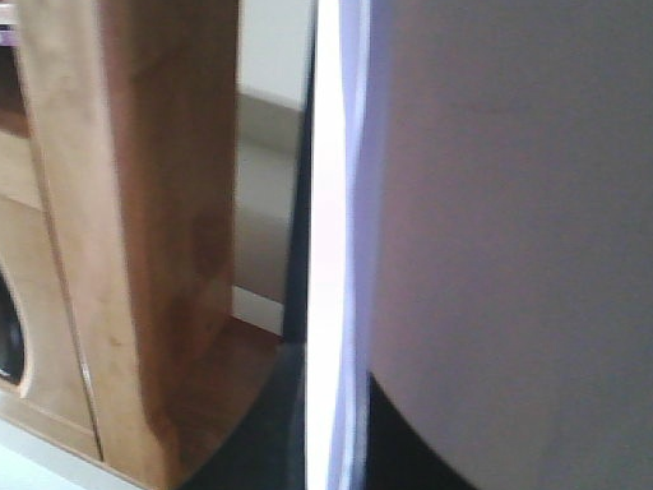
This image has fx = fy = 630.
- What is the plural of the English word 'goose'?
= Geese
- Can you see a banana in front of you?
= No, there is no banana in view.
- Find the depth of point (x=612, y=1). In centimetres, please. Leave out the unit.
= 20.0
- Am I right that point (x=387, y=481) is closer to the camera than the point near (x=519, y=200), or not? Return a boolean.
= true
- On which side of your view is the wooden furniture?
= The wooden furniture is on the left side.
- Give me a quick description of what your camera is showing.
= A bright, pale strip runs upright through the middle of the view, with a plain greyish surface filling the right side. On the left is brown wooden furniture with a dark rounded opening at the edge, and dark shapes come in from the bottom.
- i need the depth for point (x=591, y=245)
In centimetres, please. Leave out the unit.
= 24.7
